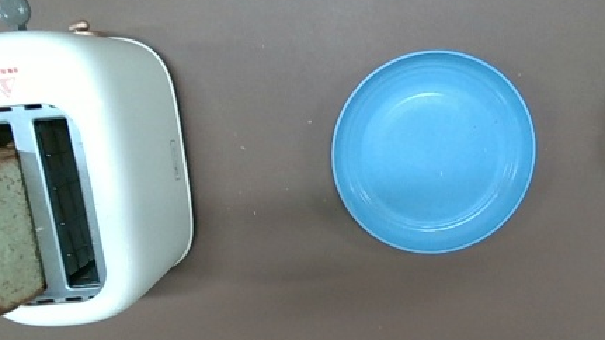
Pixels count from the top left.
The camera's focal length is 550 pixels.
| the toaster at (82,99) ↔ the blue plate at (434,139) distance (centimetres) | 31.8 |
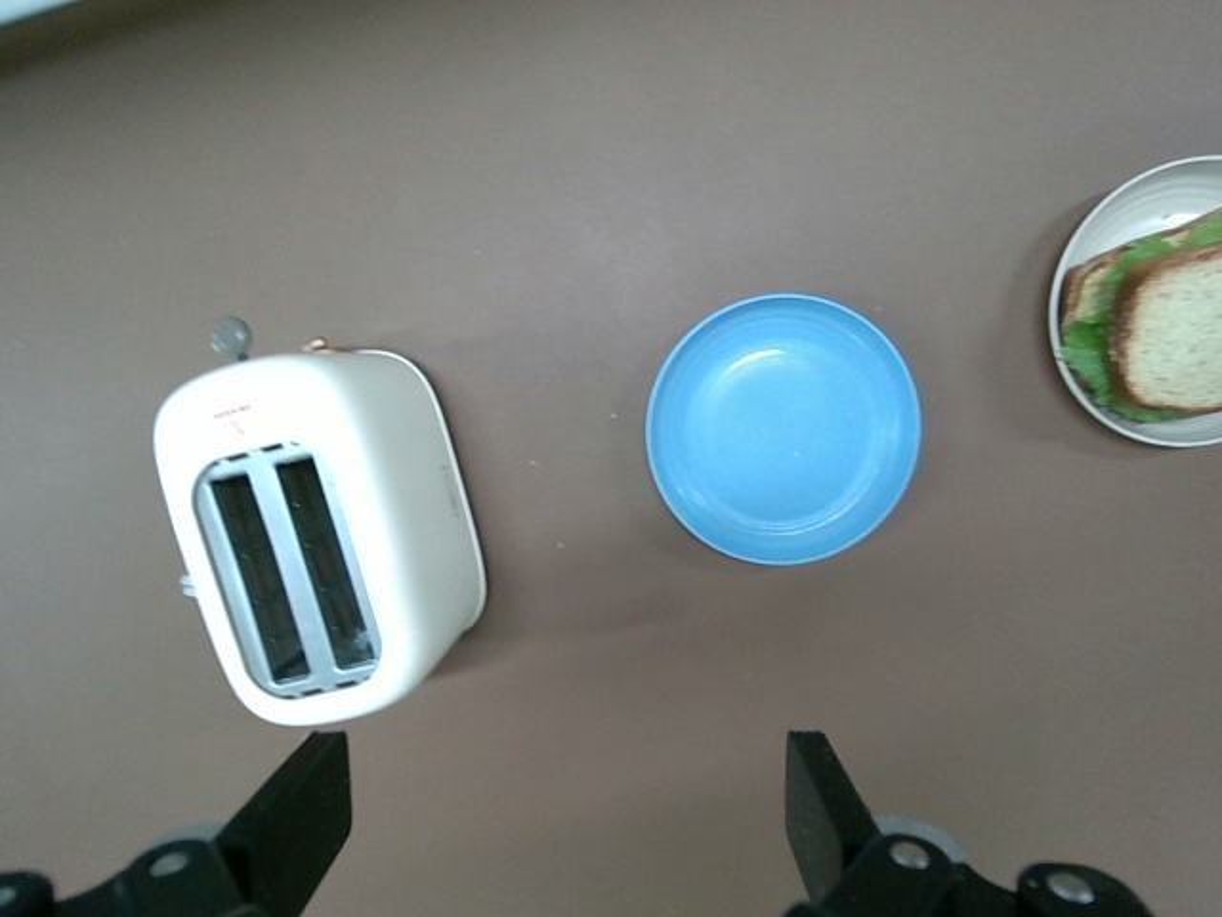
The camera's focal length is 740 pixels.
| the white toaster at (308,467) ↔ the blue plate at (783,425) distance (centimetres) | 33.3 |
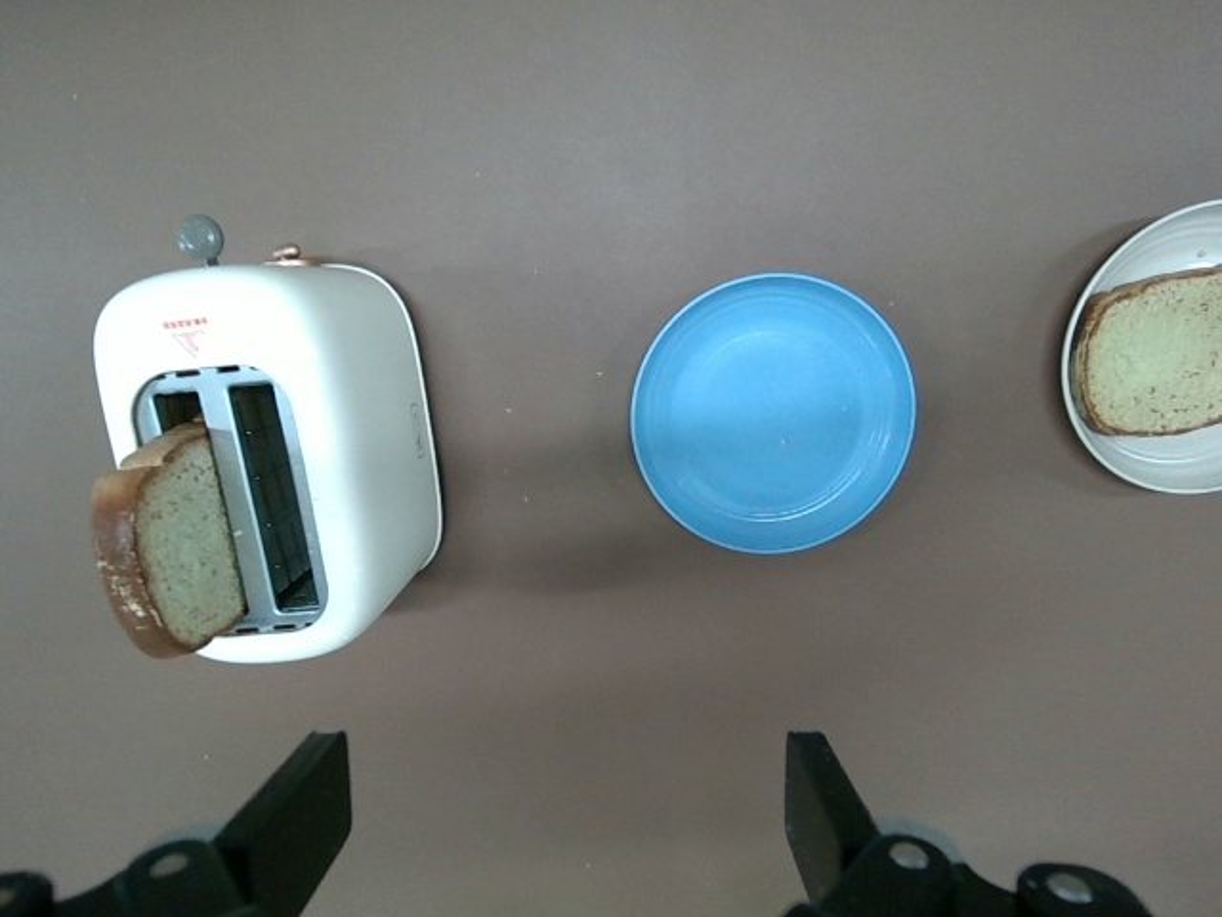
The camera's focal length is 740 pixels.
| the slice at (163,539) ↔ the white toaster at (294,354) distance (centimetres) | 11.0 |
